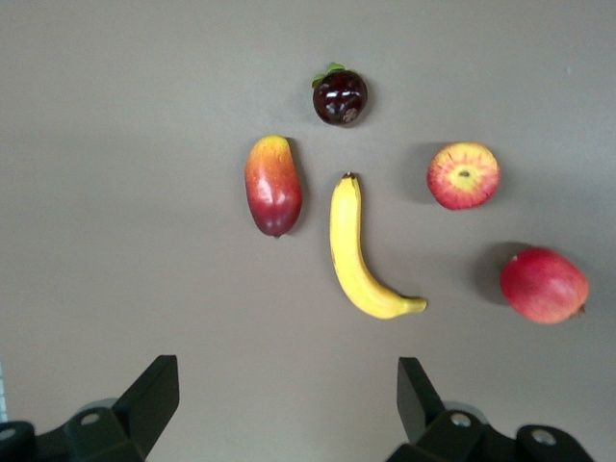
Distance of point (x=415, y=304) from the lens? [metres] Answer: 0.461 m
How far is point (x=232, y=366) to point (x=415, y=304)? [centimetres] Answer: 29.4 cm
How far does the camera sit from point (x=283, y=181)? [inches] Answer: 17.1 in
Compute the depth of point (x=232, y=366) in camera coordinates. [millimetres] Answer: 567 mm
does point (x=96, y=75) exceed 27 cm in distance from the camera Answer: yes
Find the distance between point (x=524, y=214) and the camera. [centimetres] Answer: 42.2 cm
